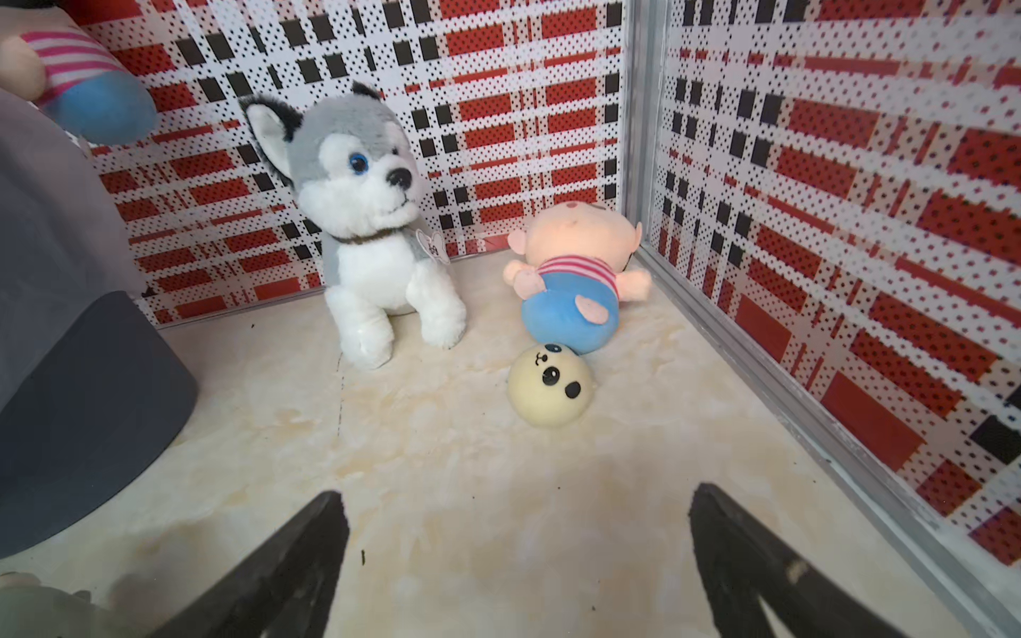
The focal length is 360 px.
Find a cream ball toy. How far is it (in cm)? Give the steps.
Location: (551, 386)
Edges: (516, 360), (582, 412)
Apparent span = √((582 - 516)² + (412 - 360)²) = 84 px
Real span ≈ 6.5 cm
Distance from the camera = focal length × real span / apparent span = 360 × 6.5 / 84 = 27.9 cm
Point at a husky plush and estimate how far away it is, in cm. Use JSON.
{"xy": [338, 151], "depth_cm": 28.1}
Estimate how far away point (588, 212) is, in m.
0.36
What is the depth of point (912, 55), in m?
0.22
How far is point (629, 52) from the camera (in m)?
0.46
